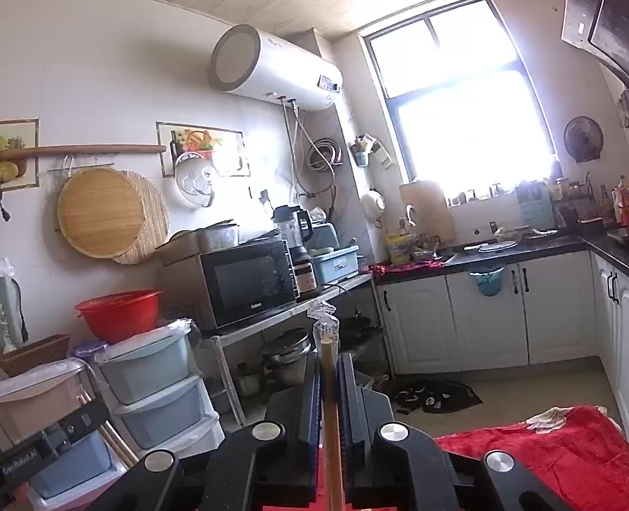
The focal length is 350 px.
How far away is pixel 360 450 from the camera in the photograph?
76 millimetres

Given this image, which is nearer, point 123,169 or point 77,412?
point 77,412

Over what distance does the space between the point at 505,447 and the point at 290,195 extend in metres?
1.88

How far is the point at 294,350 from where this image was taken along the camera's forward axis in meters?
1.37

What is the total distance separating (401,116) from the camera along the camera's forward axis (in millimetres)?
2422

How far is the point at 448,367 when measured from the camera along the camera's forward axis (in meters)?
1.83

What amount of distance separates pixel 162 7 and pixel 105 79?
2.423 ft

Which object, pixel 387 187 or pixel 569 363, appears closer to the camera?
pixel 569 363

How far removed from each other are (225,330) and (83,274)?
1.904 feet

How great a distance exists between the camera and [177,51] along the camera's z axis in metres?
1.58

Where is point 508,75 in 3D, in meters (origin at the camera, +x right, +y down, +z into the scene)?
(1.343, -1.300, 1.907)

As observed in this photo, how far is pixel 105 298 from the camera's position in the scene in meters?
1.04

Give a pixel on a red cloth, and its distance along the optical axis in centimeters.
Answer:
[556, 472], 33.4 centimeters

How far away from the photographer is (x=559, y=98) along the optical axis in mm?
1658

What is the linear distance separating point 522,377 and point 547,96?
70.78 inches

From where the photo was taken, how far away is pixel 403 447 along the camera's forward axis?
0.233ft

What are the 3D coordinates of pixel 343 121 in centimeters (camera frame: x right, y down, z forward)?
(20.1, -95.7, 231.5)

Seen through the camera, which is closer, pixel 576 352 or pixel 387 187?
pixel 576 352
